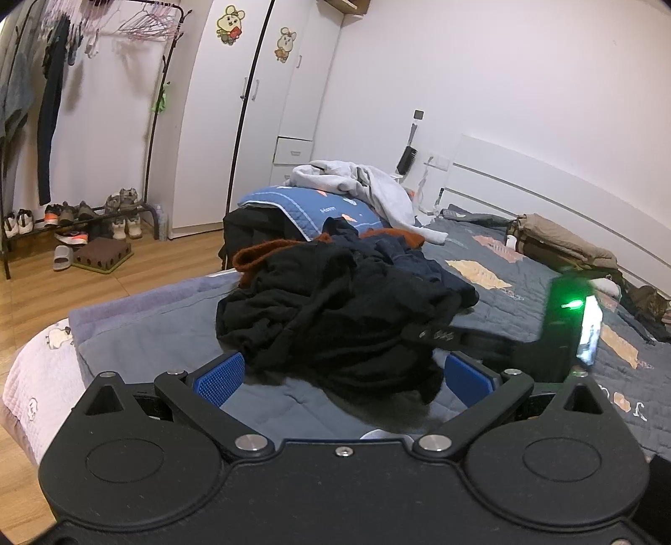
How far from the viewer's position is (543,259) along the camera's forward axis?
129.1 cm

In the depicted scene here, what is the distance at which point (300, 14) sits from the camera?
1580 millimetres

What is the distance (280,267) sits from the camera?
0.430 meters

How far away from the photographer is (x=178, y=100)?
1374 millimetres

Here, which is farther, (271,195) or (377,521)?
(271,195)

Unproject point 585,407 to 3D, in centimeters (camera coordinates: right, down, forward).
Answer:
(7.7, 4.2, 7.2)

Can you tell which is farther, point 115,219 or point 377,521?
point 115,219

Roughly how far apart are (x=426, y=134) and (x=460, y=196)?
49.4 cm

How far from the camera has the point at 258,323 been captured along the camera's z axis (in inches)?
13.97

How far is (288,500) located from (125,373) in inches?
14.12

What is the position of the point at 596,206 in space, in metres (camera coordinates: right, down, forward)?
(1.437, -0.399, 1.330)

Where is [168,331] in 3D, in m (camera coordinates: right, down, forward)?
(-0.240, 0.075, 0.374)

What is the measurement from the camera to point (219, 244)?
1793 mm

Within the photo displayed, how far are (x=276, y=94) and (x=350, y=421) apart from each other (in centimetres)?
208.3

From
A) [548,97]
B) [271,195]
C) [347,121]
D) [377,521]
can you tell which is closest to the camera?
[377,521]

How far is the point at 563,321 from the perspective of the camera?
0.570ft

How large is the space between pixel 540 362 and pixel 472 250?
106.6 cm

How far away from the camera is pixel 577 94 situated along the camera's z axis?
1.253 m

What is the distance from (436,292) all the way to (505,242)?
1324mm

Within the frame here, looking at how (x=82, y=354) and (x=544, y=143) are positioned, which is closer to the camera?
(x=82, y=354)

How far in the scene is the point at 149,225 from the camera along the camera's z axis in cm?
172.7

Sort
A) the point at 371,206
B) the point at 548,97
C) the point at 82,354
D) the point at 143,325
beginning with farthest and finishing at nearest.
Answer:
the point at 548,97 → the point at 371,206 → the point at 143,325 → the point at 82,354

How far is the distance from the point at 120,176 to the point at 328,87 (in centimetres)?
167.9
